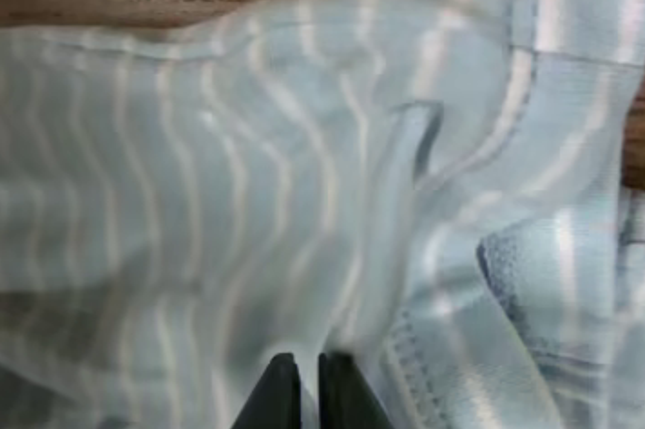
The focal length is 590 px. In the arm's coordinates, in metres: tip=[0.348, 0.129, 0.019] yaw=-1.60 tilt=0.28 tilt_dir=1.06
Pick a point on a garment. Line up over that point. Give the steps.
Garment: pixel (80, 214)
Where the gripper would land: (350, 308)
Offset right in the picture ≈ -0.062 m
Offset up in the picture ≈ 0.012 m
Picture right, in the arm's axes = (cos(yaw), sin(yaw)) = (cos(-1.60), sin(-1.60)) = (-0.029, -1.000)
Picture up, in the arm's axes = (-sin(yaw), cos(yaw)) = (1.000, -0.029)
Move = offset right × picture right + offset up × picture up = -0.062 × (-0.029, -1.000) + 0.012 × (1.000, -0.029) = (0.014, 0.062) m
Goal = tip + move = (0.348, 0.129) + (0.014, 0.062) = (0.362, 0.191) m
Distance to move = √(0.014² + 0.062²) = 0.064 m
Lined up before moving (within 0.02 m)? 0.064 ≥ 0.02, so no
